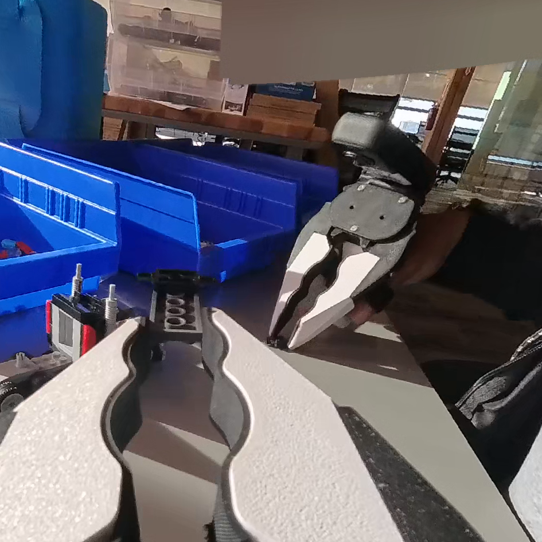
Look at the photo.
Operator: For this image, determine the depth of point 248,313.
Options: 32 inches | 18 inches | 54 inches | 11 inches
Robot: 18 inches
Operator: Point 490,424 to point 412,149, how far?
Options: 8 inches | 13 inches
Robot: 8 inches
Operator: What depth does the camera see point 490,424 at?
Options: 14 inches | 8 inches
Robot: 14 inches
